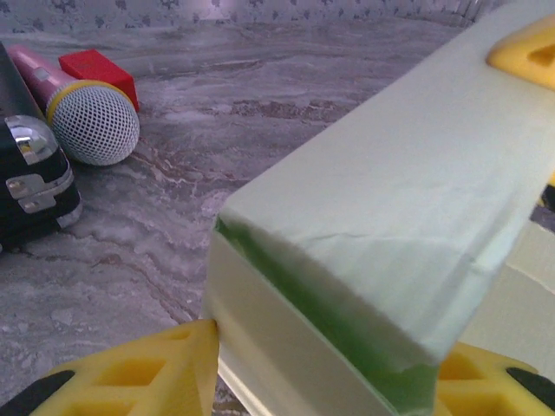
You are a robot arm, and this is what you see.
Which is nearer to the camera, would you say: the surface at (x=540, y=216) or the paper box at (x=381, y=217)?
the paper box at (x=381, y=217)
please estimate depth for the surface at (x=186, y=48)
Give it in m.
0.367 m
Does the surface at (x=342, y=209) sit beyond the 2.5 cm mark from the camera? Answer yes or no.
yes
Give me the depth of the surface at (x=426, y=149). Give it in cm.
6.8 cm
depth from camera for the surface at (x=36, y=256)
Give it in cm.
17.4 cm
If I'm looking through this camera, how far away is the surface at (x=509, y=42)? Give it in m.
0.081 m
